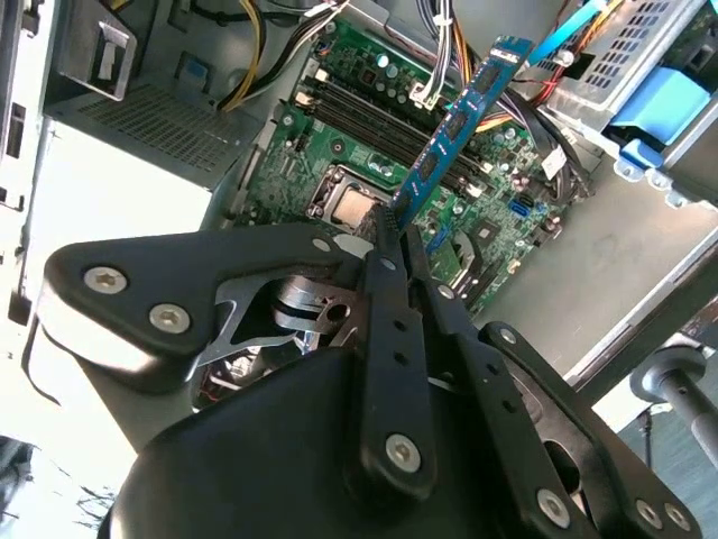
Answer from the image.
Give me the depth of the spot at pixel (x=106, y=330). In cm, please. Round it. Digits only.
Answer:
7
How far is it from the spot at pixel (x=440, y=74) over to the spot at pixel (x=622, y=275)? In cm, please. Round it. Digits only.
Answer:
18
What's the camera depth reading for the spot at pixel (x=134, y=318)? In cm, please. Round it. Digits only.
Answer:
7
